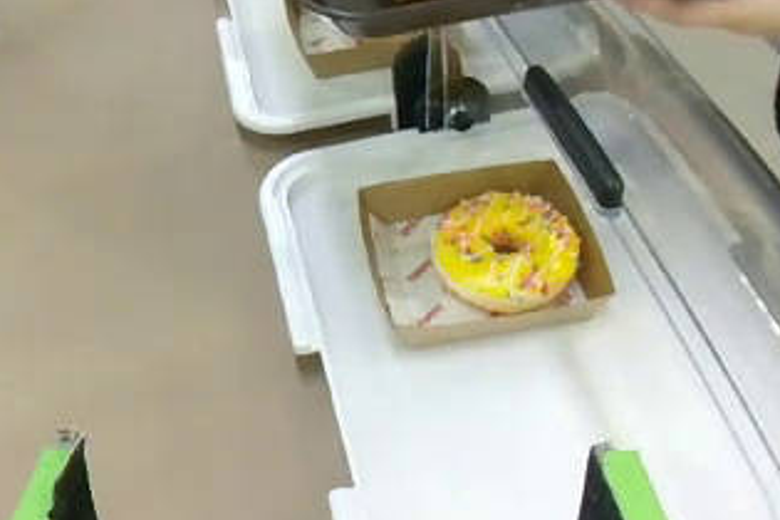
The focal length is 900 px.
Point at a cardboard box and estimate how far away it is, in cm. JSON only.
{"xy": [427, 194], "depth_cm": 62.0}
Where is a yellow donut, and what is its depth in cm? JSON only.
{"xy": [503, 248], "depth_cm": 56.7}
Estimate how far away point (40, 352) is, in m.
0.595
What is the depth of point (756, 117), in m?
1.963
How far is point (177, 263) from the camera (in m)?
0.639
